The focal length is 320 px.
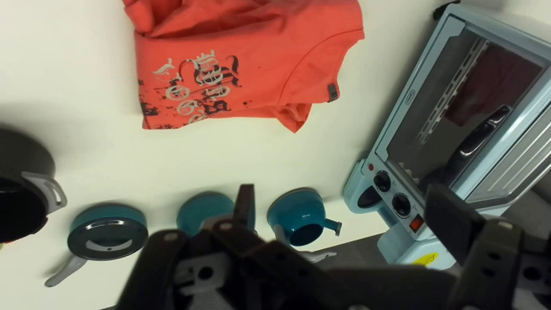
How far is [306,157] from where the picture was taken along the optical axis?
1.902 ft

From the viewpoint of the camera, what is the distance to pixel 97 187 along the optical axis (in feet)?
1.490

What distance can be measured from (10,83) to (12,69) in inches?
0.66

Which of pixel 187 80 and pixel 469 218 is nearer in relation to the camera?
pixel 469 218

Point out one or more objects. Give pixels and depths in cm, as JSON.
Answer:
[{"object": "shirt", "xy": [258, 64], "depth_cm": 37.1}]

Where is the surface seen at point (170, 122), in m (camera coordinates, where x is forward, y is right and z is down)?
(0.383, -0.130, -0.041)

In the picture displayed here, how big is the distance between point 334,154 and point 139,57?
391 millimetres

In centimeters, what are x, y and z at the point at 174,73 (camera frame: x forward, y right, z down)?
(33.3, -10.8, -8.7)

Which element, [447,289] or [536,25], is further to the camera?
[536,25]

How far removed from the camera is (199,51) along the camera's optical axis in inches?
12.76

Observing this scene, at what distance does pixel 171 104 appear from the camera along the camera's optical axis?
0.363 metres

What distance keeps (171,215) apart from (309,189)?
272 millimetres

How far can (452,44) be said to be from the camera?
0.449 metres

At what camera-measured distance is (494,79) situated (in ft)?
1.344

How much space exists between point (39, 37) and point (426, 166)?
551 millimetres

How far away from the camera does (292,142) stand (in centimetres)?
53.9

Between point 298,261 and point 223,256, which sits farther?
point 223,256

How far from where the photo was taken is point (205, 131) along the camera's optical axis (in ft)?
1.496
